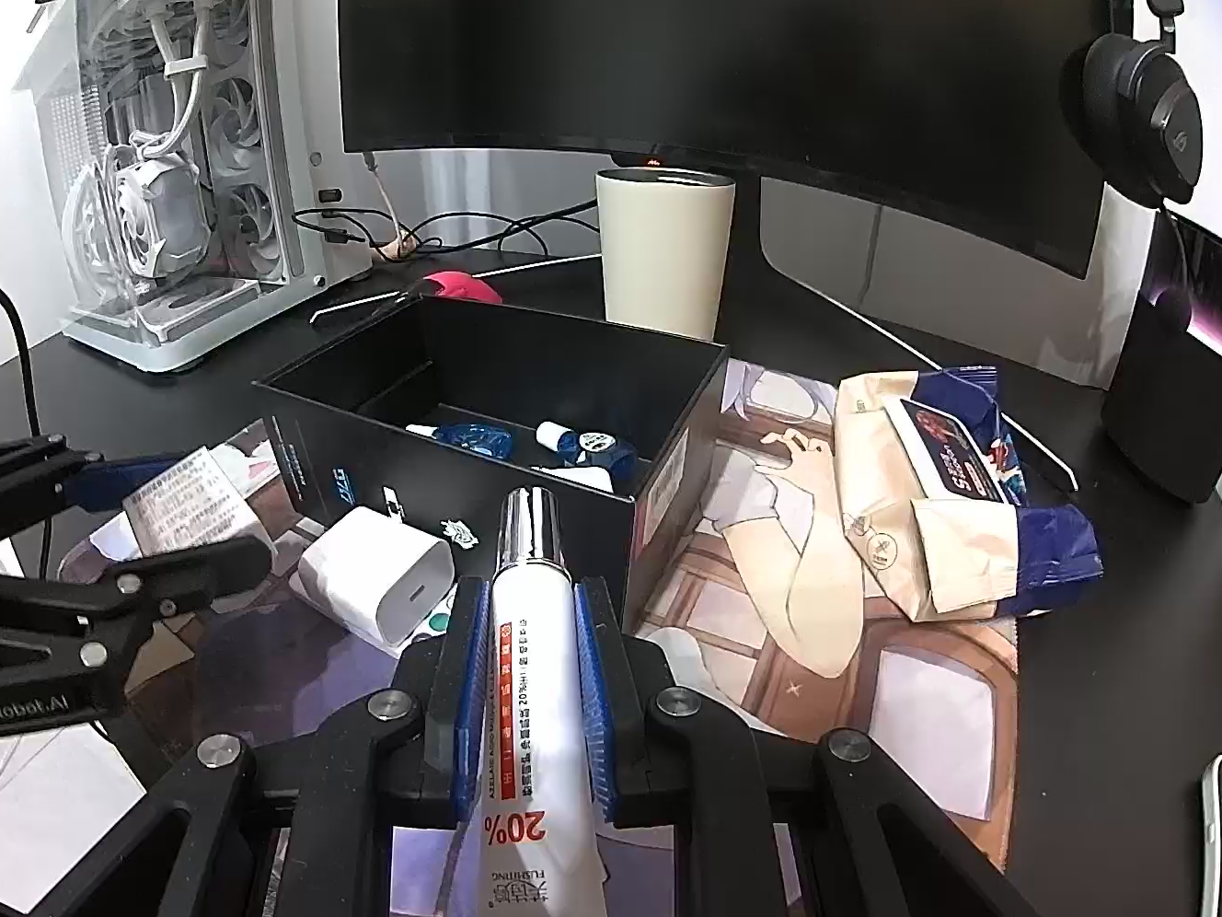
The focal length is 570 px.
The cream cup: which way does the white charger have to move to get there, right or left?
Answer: right
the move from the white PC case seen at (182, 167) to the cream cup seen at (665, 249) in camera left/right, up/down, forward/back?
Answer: right by 15.8 inches / down by 6.1 inches / back by 4.2 inches
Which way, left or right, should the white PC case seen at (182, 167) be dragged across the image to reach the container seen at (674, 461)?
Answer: right
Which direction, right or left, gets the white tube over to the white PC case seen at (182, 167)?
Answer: left
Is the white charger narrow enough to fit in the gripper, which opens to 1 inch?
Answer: no
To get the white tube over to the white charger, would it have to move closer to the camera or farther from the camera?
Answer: farther
